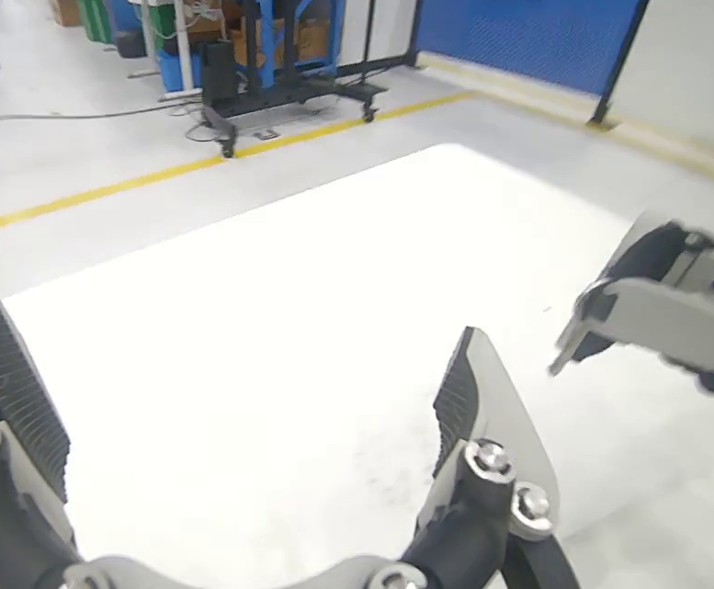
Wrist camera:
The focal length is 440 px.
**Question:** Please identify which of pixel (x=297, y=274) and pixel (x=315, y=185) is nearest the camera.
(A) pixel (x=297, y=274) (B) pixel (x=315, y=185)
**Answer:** A

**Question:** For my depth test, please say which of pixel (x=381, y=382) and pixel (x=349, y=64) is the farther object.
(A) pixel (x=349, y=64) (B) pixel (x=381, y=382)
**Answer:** A

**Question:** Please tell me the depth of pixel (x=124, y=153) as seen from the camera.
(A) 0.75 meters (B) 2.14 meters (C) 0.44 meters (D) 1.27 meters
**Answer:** B

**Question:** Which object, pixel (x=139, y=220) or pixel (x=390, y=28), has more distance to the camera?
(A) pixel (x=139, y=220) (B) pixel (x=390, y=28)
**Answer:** B

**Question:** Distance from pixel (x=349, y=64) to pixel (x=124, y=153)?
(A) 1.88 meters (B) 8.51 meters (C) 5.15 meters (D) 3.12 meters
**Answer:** A

